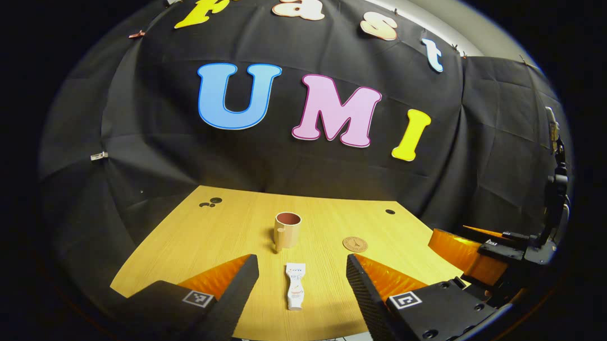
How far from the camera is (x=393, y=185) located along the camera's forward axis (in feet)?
3.047

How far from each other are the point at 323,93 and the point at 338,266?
0.731 meters

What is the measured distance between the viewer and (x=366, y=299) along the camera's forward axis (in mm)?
82

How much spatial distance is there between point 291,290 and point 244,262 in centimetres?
28.3

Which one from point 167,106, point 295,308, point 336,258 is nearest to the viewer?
point 295,308

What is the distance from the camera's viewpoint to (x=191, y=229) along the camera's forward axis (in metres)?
0.479

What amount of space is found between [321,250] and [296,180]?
0.419 meters

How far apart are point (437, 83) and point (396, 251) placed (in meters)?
1.014

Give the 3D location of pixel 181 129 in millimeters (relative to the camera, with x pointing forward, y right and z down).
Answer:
(662, -554, -217)

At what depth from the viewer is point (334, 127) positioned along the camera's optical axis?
76.0 centimetres

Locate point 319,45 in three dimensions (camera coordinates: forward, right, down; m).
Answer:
(0.591, 0.067, -0.608)

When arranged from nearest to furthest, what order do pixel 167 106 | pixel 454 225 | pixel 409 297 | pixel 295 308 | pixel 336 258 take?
pixel 409 297, pixel 295 308, pixel 336 258, pixel 167 106, pixel 454 225

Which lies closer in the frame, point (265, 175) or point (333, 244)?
point (333, 244)

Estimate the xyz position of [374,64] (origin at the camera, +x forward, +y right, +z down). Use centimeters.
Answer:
(64.6, 32.0, -55.6)

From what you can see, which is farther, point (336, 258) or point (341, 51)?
point (341, 51)

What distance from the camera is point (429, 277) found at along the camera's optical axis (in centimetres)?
34.6

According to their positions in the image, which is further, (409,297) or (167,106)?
(167,106)

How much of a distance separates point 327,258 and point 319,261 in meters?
0.027

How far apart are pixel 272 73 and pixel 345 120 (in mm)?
394

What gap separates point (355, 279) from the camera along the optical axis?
11.4cm

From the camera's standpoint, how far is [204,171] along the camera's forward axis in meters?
0.780

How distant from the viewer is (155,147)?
63.3cm

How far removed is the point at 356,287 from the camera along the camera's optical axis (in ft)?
0.344
